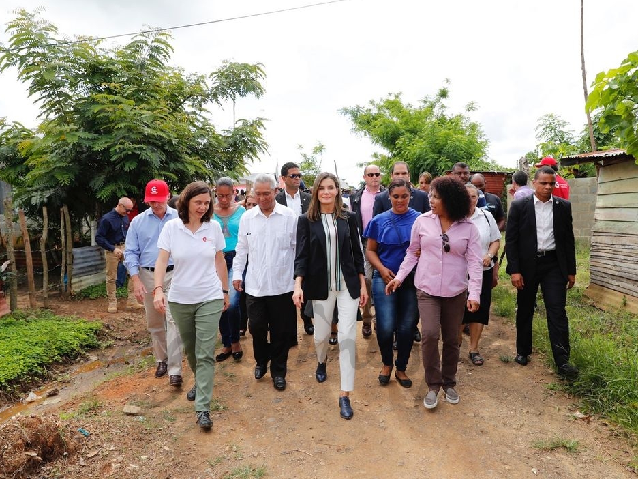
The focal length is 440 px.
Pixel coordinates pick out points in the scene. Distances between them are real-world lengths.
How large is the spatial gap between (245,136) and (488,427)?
9.05 meters

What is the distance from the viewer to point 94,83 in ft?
28.7

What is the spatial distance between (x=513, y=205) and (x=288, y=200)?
267 cm

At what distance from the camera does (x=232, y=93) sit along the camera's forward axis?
1096 centimetres

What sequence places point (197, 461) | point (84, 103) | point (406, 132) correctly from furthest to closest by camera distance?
point (406, 132) → point (84, 103) → point (197, 461)

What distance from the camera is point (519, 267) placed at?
14.9 ft

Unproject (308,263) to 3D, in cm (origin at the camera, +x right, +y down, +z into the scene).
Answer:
(-9, 22, 394)

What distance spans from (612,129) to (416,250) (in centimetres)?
175

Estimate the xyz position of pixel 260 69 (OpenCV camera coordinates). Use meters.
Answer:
(-1.48, -4.27, 11.07)

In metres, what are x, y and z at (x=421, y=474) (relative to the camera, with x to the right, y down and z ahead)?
(0.70, 1.60, 2.98)

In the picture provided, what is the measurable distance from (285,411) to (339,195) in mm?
1989

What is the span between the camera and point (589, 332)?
17.1 ft

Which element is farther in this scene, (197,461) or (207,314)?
(207,314)

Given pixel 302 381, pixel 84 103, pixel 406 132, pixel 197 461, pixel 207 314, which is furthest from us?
pixel 406 132

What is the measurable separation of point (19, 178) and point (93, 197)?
5.89ft

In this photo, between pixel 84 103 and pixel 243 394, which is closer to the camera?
pixel 243 394

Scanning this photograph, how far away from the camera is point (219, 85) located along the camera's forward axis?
35.4 feet

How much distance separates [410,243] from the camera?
12.8 ft

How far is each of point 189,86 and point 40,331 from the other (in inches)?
259

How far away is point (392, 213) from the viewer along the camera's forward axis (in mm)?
4205

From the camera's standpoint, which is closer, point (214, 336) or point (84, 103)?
point (214, 336)

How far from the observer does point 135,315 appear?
7.92 metres

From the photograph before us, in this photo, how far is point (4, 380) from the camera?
489cm
